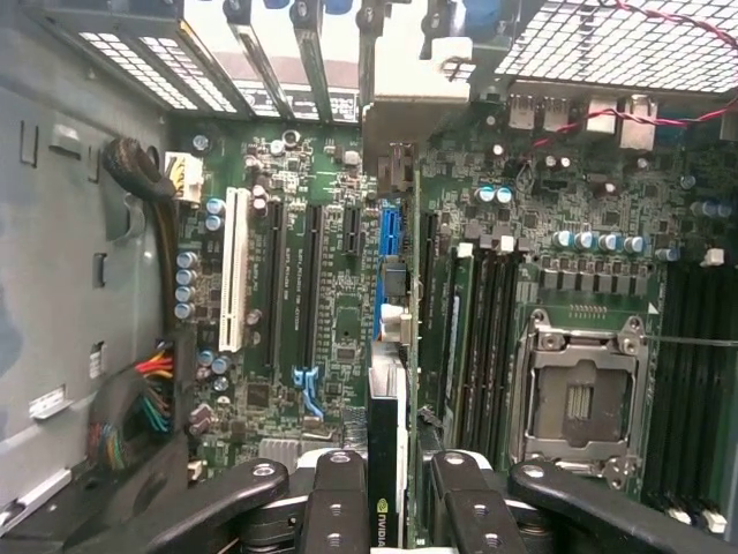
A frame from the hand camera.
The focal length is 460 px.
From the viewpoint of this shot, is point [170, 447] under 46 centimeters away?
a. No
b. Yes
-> b.
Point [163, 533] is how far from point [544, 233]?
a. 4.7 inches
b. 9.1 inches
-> b.
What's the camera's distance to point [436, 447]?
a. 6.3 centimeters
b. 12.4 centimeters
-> b.
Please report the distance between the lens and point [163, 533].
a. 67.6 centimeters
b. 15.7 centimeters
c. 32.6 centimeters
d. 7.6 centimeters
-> d.
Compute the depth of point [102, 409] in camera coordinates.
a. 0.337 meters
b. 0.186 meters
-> b.
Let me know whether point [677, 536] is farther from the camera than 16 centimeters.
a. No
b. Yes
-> a.
